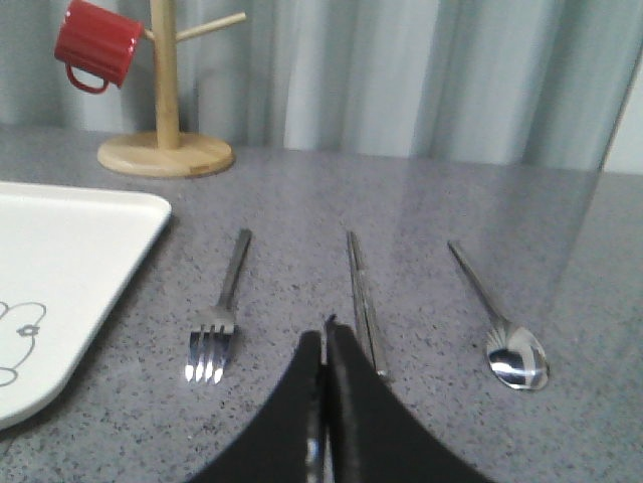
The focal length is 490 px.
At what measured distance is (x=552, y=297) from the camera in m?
0.374

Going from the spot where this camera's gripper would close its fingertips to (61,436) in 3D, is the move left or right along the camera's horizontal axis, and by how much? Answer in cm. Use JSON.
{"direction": "left", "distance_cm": 11.9}

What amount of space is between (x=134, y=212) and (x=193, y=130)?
0.258 m

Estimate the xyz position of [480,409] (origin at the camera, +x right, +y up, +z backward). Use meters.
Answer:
(0.086, -0.095, -0.264)

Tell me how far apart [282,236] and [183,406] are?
0.197 metres

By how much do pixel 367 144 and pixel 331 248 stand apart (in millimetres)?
291

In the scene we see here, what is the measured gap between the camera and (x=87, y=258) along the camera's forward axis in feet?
1.183

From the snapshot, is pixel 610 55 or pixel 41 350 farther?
pixel 610 55

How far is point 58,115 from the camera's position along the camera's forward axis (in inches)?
25.92

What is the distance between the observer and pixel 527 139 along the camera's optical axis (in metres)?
0.676

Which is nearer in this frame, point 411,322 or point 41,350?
point 41,350

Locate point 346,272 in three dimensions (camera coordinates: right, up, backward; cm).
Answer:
(2.1, -3.3, -38.0)

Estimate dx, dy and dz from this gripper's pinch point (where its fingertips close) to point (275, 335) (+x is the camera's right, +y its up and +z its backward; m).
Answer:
(-0.029, -0.033, -0.187)

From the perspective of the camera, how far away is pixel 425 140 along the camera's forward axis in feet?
2.188

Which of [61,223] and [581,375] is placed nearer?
[581,375]

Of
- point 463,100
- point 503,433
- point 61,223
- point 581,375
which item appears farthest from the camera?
point 463,100

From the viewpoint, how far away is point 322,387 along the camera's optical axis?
0.289 ft

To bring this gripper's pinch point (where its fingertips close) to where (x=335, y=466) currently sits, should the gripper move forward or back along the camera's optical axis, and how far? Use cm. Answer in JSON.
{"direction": "back", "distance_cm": 2.4}

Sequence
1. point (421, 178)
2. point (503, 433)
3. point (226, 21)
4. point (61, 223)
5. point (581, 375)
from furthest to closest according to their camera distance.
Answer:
point (421, 178), point (226, 21), point (61, 223), point (581, 375), point (503, 433)

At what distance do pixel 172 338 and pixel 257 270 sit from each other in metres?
0.094

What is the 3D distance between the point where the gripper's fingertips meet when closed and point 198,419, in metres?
0.151

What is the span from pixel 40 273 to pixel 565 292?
0.381 metres

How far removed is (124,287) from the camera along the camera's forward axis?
0.319 meters

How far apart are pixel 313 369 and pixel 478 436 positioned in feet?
0.627

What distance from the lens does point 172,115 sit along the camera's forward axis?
563mm

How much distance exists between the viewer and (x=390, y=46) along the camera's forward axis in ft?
2.003

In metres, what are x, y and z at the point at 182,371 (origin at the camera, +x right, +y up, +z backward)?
(-0.073, -0.077, -0.269)
